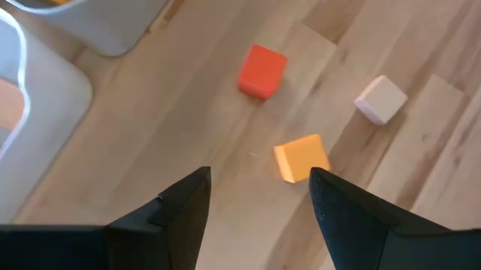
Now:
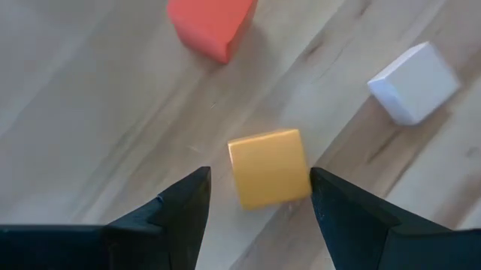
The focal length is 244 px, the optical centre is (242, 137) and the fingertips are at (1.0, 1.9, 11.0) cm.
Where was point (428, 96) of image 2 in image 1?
[389, 106]
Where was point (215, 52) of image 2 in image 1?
[263, 95]
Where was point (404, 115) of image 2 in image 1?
[378, 119]
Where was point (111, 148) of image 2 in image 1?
[203, 159]
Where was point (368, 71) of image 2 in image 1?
[352, 95]
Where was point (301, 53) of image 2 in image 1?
[311, 88]
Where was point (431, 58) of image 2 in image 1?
[387, 85]
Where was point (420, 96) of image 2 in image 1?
[385, 107]
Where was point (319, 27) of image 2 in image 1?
[319, 71]
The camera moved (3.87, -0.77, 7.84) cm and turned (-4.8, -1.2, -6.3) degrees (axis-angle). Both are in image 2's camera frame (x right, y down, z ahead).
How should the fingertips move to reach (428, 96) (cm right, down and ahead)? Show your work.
Match in image 1: (389, 106)
Lens distortion: small
With the camera's turn undone = (389, 106) rotated by (4.8, 1.2, 6.3) degrees = (402, 102)
Shift in x = 402 − 428 = -26 px
Pixels from centre = 402 − 242 = 160 px
Depth = (focal length × move right − pixels from centre × move ahead) / shift = (244 × 3.87 − 160 × 7.84) / (-26) = (944.28 − 1254.4) / (-26) = -310.12 / (-26) = 11.9 cm
Right of the camera = (x − centre x) × depth / focal length = (428 − 242) × 11.9 / 244 = 9.1 cm
Down from the camera = (y − centre y) × depth / focal length = (96 − 137) × 11.9 / 244 = -2.0 cm
From the fingertips = (right, down, depth) − fingertips = (9.1, -2.0, 11.9) − (1.0, 1.9, 11.0) = (8.1, -3.9, 0.9) cm
Would the fingertips close on that exact spot? no
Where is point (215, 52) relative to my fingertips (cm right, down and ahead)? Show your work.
Match in image 1: (263, 95)
Lens distortion: small
With the camera's turn undone = (263, 95) rotated by (4.8, 1.2, 6.3) degrees = (274, 76)
Shift in x = 274 − 215 = 59 px
Pixels from centre = 274 − 242 = 32 px
Depth = (focal length × move right − pixels from centre × move ahead) / shift = (244 × 3.87 − 32 × 7.84) / 59 = (944.28 − 250.88) / 59 = 693.4 / 59 = 11.8 cm
Right of the camera = (x − centre x) × depth / focal length = (215 − 242) × 11.8 / 244 = -1.3 cm
Down from the camera = (y − centre y) × depth / focal length = (52 − 137) × 11.8 / 244 = -4.1 cm
From the fingertips = (right, down, depth) − fingertips = (-1.3, -4.1, 11.8) − (1.0, 1.9, 11.0) = (-2.3, -6.0, 0.8) cm
Would the fingertips close on that exact spot? no
